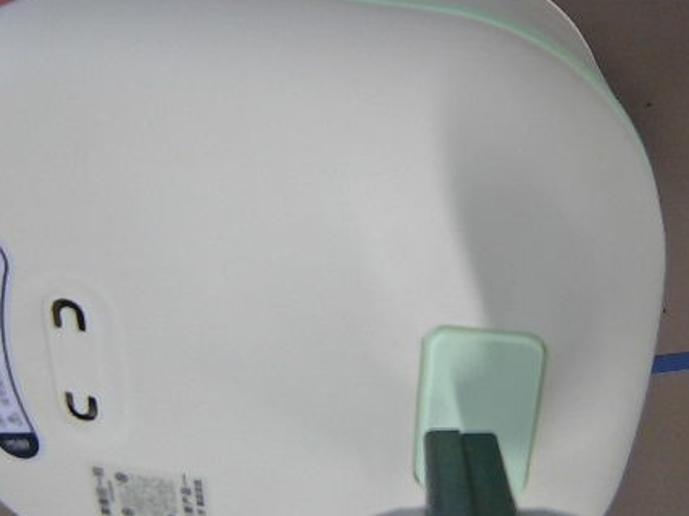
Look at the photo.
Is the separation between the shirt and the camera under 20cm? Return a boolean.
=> I don't see the shirt anywhere in the frame.
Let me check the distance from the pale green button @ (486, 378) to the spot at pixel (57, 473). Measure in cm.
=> roughly 11.2cm
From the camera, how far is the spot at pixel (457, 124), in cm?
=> roughly 14.2cm
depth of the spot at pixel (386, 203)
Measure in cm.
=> roughly 14.8cm
